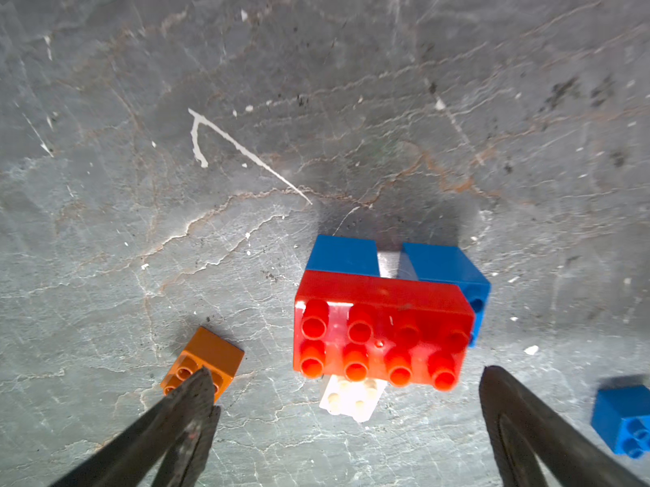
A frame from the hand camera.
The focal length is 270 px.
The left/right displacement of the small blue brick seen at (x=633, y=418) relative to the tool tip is 7 in right.
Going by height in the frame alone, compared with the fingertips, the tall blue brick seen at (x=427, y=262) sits higher.
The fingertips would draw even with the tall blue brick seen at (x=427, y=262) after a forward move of 2 in.
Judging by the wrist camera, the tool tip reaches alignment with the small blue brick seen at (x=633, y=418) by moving down.
